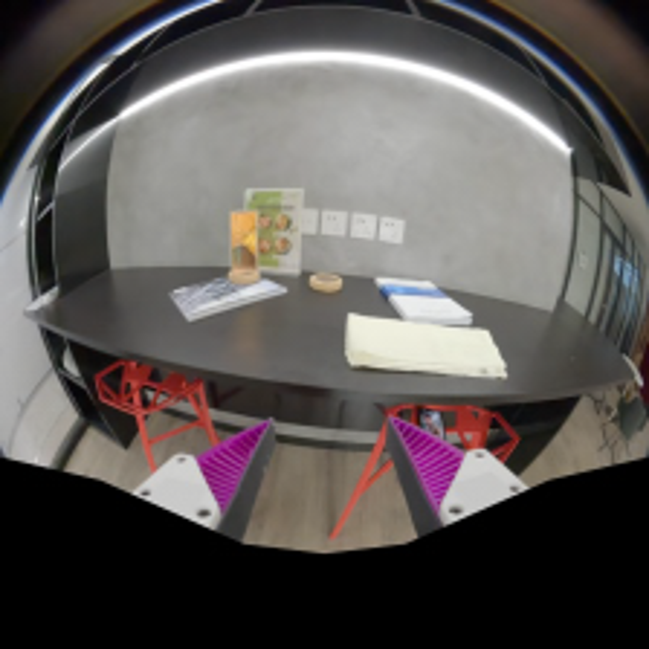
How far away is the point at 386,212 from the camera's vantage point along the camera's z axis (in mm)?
812

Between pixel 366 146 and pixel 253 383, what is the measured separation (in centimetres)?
82.1

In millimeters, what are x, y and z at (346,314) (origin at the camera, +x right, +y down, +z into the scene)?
(53, -24, 633)

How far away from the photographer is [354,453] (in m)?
1.348

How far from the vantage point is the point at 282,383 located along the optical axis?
402 mm

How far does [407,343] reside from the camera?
0.502m

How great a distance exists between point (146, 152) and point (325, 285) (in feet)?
3.516

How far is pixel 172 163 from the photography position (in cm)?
75.2

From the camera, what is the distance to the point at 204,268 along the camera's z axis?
0.941m

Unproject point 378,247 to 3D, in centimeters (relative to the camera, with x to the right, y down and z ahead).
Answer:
(19.1, -27.3, 87.1)

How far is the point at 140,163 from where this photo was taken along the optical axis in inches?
29.02

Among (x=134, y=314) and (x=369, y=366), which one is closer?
(x=369, y=366)

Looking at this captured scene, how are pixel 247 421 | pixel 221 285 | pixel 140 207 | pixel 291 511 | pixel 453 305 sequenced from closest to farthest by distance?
pixel 453 305, pixel 221 285, pixel 140 207, pixel 291 511, pixel 247 421

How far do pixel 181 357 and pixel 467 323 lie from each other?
711mm

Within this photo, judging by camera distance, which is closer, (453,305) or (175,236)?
(453,305)

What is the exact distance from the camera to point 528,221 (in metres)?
0.734

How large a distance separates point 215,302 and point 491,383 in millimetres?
672

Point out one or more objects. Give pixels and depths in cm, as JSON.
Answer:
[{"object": "folded pale towel", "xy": [424, 349], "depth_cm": 48.6}, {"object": "standing card", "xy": [270, 236], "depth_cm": 83.2}, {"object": "open booklet", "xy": [224, 296], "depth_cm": 66.2}, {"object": "dark table", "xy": [291, 325], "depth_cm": 56.6}]
